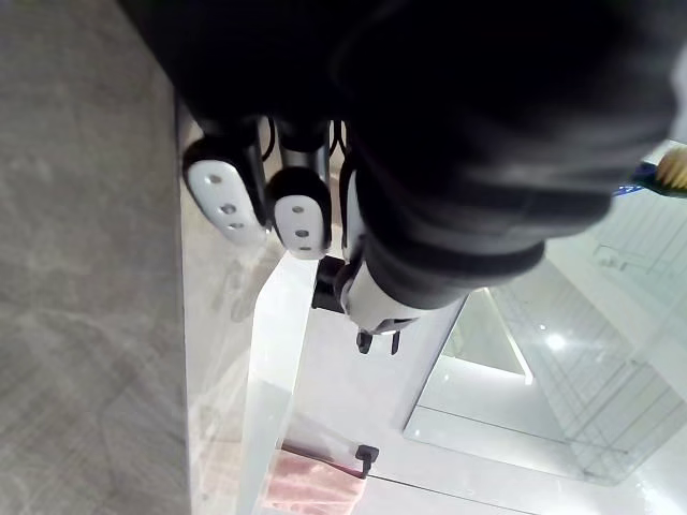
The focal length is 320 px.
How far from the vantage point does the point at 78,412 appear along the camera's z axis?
0.455 feet

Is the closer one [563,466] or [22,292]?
[22,292]

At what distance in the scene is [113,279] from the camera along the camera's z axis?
10.4 centimetres

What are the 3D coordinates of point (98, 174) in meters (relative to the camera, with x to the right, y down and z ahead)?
(-0.070, -0.026, 0.088)

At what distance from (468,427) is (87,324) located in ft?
3.029

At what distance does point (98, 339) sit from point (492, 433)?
955 millimetres

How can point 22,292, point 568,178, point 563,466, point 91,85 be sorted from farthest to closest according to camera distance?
1. point 563,466
2. point 22,292
3. point 91,85
4. point 568,178

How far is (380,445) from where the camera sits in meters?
0.897

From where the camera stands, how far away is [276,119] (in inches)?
2.85

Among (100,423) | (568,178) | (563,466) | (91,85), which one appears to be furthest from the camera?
(563,466)

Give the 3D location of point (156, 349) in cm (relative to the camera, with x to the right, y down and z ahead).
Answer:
(-7.2, 2.9, 11.8)

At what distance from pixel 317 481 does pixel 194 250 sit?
0.980 meters

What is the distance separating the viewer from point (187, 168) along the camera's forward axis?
3.21 inches

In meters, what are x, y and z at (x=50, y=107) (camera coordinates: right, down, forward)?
(-0.076, -0.040, 0.080)

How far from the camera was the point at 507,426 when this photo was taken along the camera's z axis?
33.27 inches

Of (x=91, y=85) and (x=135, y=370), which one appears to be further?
(x=135, y=370)

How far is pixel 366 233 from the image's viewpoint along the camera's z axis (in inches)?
2.89

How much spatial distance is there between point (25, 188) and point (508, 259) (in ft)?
0.422

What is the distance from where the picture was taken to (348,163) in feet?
0.234

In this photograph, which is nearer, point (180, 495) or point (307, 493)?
point (180, 495)

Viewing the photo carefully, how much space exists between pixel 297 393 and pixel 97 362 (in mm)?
780

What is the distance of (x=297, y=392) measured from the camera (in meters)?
0.844

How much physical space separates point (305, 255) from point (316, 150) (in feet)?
0.138
